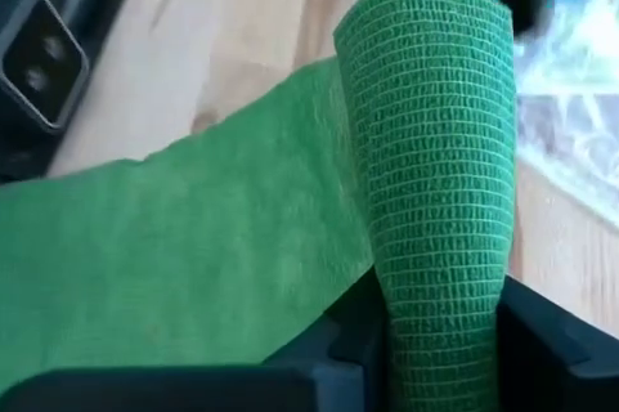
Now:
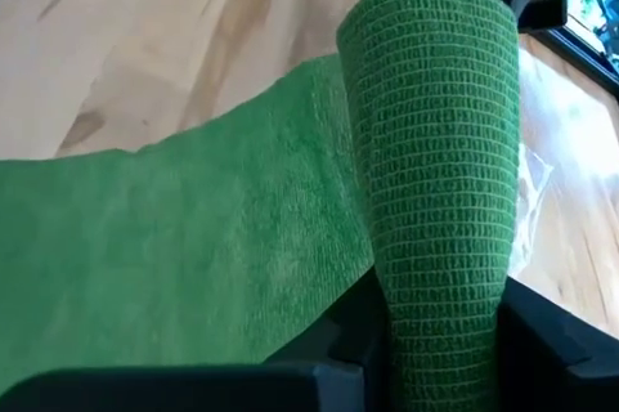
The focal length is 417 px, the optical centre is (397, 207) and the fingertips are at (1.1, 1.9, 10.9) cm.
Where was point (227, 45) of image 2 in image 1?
[318, 15]
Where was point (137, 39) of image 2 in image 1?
[233, 30]
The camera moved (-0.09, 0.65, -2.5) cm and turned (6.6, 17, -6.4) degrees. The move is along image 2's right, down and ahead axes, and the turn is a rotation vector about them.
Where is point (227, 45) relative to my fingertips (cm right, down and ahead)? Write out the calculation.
Match in image 1: (318, 15)
Lens distortion: small, but the shift is too small to rely on once the turn is undone
Estimated depth ≈ 28.3 cm
Right of the camera = (x - centre x) * depth / focal length = (227 - 397) * 28.3 / 417 = -11.5 cm
Down from the camera = (y - centre y) * depth / focal length = (45 - 207) * 28.3 / 417 = -11.0 cm
From the fingertips = (right, down, depth) - fingertips = (-11.5, -11.0, 28.3) - (1.1, 1.9, 10.9) = (-12.6, -12.9, 17.4) cm
Would closing now pinch that exact spot? no
